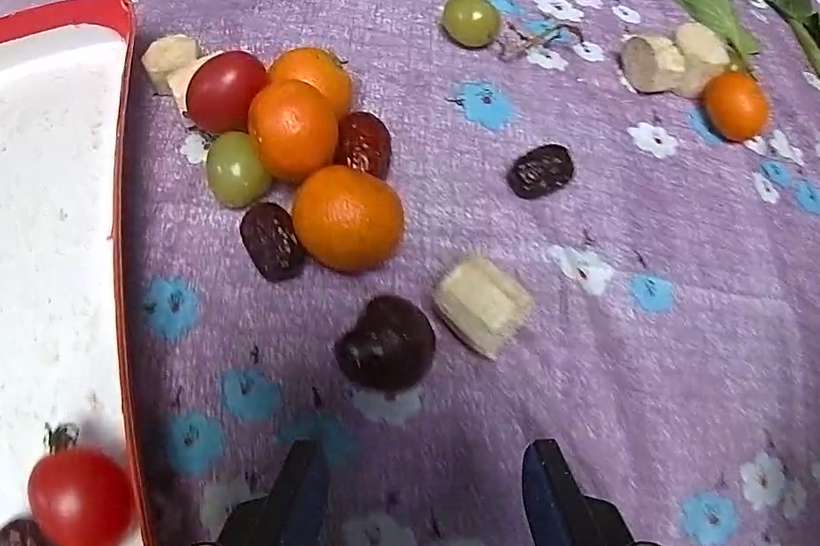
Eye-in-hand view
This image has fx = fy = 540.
If I put my fingers on the left side of the red tomato at pixel (223,90), from the camera's view, are they between the red tomato at pixel (223,90) and the dark round fruit at pixel (389,347)?
no
If a laser pointer held at the dark round fruit at pixel (389,347) put its dot on the red tomato at pixel (223,90), in which direction across the image was it shining, right or left?
left
A scanner reads this picture one horizontal line at a time, beginning with the bottom line. Which of the dark round fruit at pixel (389,347) or the red tomato at pixel (223,90) does it reach first?
the dark round fruit
